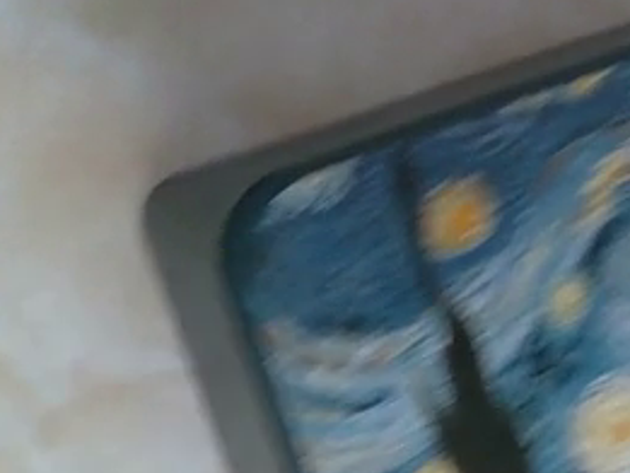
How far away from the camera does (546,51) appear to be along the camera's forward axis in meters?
0.25

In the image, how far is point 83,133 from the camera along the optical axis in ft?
0.69

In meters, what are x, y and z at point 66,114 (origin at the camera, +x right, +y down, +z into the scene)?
(-0.051, -0.026, 0.207)

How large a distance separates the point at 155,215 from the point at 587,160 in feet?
0.30

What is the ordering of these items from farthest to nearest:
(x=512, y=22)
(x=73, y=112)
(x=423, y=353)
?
1. (x=512, y=22)
2. (x=73, y=112)
3. (x=423, y=353)

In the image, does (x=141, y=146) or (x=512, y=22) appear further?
(x=512, y=22)

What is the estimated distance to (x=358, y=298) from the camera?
0.15m

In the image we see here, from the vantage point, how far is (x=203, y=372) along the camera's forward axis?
0.695 feet

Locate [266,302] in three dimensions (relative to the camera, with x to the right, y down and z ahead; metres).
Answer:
(-0.007, 0.010, 0.147)

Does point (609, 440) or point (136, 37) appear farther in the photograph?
point (136, 37)

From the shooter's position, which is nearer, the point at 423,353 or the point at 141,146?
the point at 423,353

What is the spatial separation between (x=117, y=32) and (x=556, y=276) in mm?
108

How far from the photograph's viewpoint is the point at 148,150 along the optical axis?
21.4cm

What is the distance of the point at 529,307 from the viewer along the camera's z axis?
0.539ft

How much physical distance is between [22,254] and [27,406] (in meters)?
0.03

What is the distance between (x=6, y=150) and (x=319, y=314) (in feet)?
0.29

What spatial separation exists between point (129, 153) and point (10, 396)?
0.06 meters

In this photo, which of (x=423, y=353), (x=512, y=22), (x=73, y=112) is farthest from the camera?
(x=512, y=22)

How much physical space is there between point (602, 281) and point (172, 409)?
102mm

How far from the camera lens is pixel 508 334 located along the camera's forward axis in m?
0.16

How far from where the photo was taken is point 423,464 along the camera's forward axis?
15.9 cm

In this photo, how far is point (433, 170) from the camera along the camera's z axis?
0.509ft

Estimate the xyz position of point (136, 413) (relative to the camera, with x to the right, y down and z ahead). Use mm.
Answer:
(-38, 39, 217)
